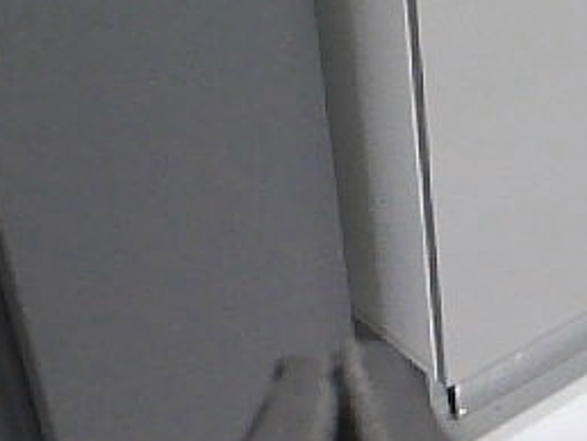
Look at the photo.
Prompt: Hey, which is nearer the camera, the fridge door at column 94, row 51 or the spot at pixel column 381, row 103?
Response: The fridge door at column 94, row 51 is closer.

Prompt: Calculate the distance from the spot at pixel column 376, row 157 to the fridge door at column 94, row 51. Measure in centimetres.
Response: roughly 47.7 cm

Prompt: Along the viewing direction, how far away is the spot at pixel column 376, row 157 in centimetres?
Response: Estimated at 127.9 cm.

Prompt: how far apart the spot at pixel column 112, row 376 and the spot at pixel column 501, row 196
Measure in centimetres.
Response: 51.2 cm

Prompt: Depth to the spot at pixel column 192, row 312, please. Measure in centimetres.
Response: Depth: 102.9 cm.

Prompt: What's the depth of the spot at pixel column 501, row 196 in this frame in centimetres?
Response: The depth is 128.0 cm.

